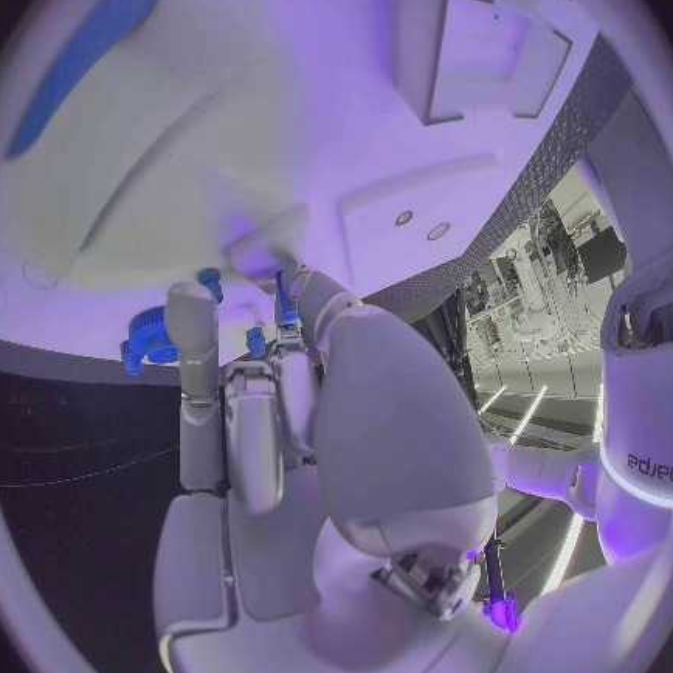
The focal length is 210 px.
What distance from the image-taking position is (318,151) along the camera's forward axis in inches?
3.04

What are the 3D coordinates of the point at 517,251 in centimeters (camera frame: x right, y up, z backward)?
(236.3, 89.6, -205.4)

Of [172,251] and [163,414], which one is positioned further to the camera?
[163,414]

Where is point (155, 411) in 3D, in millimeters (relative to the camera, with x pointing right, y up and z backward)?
(-698, -230, -607)

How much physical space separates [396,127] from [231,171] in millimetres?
73

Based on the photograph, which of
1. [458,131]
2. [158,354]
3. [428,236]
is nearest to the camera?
[458,131]

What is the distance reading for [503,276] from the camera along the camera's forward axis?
2370 mm

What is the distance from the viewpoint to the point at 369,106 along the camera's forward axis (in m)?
0.064

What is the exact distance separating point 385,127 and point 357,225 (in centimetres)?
5.1

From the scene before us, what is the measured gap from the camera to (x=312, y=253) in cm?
13.1

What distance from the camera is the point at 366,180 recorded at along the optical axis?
101mm

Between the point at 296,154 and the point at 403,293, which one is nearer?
the point at 296,154

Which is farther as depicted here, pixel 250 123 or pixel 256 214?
pixel 256 214

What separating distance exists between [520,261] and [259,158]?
3.233 metres

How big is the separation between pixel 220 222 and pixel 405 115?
0.095 m

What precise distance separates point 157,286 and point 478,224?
0.276 meters

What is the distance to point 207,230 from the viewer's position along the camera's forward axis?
8.8 centimetres

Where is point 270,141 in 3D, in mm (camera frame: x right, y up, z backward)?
(-25, 61, -66)

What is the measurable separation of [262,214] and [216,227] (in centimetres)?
2.4

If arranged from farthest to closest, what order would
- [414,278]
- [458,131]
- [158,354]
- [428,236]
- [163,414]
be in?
[163,414] → [414,278] → [428,236] → [158,354] → [458,131]

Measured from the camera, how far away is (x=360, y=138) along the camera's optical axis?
3.05 inches

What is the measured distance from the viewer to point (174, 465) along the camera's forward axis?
1.968ft

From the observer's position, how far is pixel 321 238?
12.5cm
